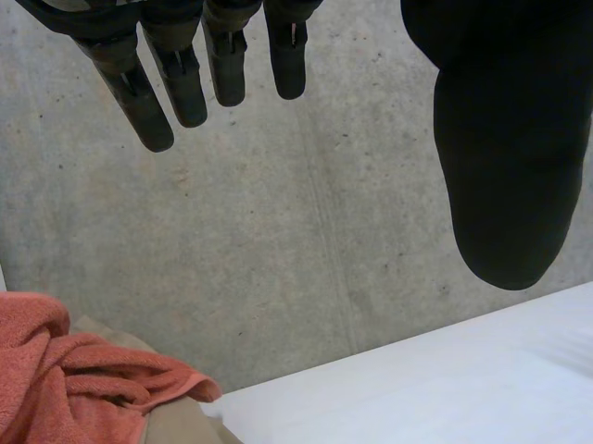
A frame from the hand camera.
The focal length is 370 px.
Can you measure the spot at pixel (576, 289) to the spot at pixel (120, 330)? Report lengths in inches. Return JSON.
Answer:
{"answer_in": 36}
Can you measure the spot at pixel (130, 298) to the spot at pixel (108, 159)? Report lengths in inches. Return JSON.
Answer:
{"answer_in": 10}
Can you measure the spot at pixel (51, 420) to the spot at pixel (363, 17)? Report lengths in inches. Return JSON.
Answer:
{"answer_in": 32}
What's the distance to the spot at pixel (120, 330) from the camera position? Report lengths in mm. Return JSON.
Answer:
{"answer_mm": 644}
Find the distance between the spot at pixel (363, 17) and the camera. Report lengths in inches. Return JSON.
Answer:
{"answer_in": 29}
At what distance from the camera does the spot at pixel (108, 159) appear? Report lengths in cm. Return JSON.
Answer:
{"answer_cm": 65}
